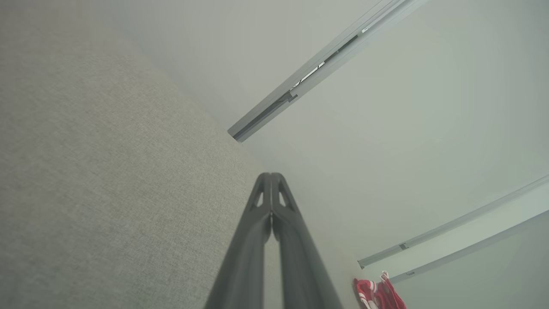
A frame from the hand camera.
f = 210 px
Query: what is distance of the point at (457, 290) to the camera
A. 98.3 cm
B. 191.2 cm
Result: A
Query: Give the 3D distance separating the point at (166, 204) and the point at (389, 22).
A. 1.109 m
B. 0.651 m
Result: B
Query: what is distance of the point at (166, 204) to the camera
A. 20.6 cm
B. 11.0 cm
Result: A
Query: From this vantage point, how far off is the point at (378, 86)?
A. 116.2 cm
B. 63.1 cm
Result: B
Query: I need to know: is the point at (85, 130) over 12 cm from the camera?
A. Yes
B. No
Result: A
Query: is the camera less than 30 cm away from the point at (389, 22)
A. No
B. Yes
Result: A
